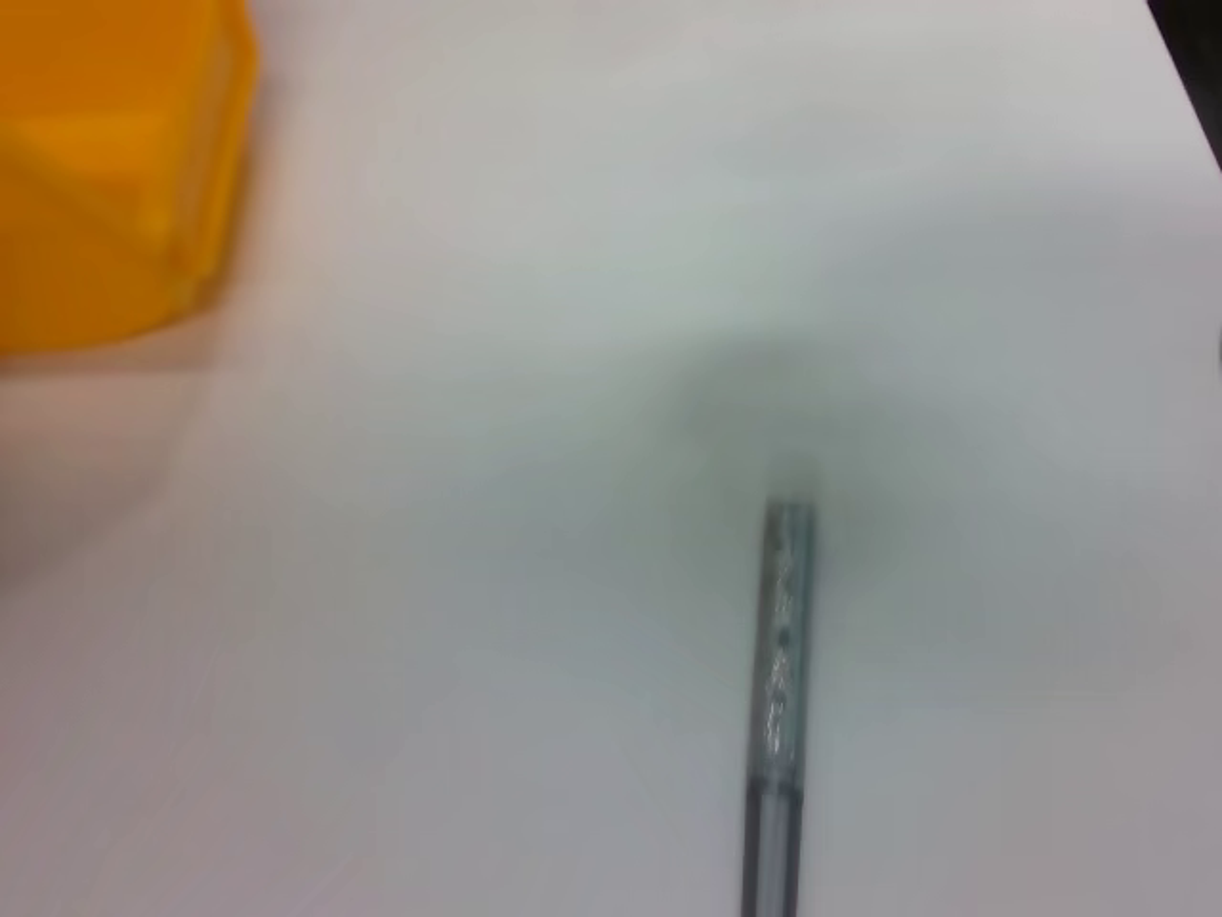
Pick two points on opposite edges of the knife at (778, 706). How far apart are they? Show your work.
Physical size ≈ 1.4 cm
Opposite edges: (751, 705), (807, 708)
Size in pixels = sqrt((807 - 751)^2 + (708 - 705)^2) = 56 px
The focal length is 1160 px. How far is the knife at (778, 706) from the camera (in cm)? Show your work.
Depth = focal length * physical size / size in pixels = 1160 * 1.4 / 56 = 29.0 cm
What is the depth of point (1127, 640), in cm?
31.2
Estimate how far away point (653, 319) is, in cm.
38.6
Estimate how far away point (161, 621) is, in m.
0.339
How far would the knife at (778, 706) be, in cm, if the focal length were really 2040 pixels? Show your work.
Depth = focal length * physical size / size in pixels = 2040 * 1.4 / 56 = 51.0 cm
